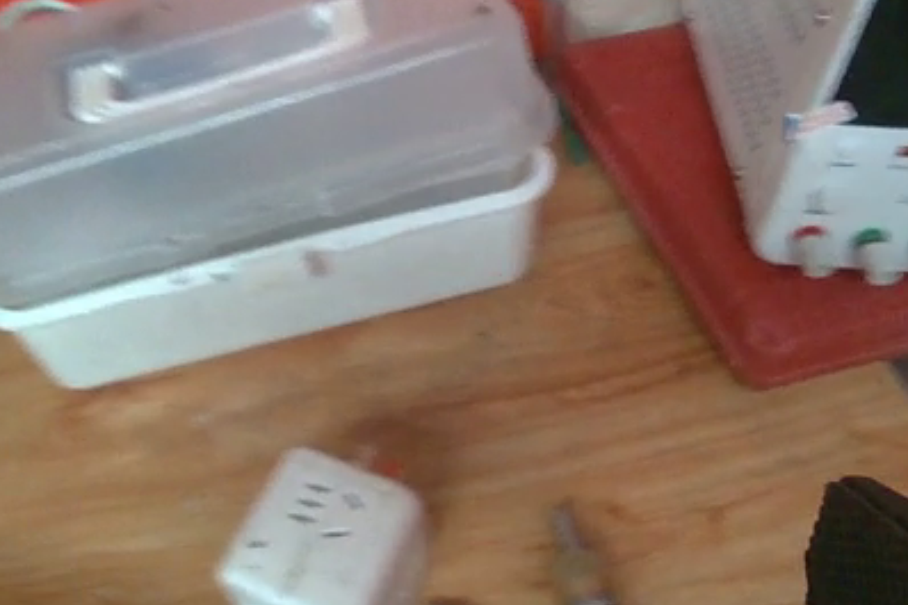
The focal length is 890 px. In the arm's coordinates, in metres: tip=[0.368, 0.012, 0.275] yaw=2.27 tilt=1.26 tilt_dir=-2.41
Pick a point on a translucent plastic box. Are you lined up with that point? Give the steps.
Translucent plastic box: pixel (338, 83)
Going straight down, the gripper lands: below the image
Error right in the image ~ -0.038 m
Error up in the image ~ 0.250 m
Image right, in the arm's axes = (cos(yaw), sin(yaw)) = (cos(2.27), sin(2.27)) = (-0.644, 0.765)
Image up, in the arm's axes = (-sin(yaw), cos(yaw)) = (-0.765, -0.644)
Move = error right * image right + error up * image up = -0.038 * (-0.644, 0.765) + 0.250 * (-0.765, -0.644) = (-0.167, -0.190) m
Goal = tip + move = (0.368, 0.012) + (-0.167, -0.190) = (0.201, -0.178) m
Distance to move = sqrt((-0.167)**2 + (-0.190)**2) = 0.253 m
Lined up (within 0.02 m)? 0.253 >= 0.02, so no
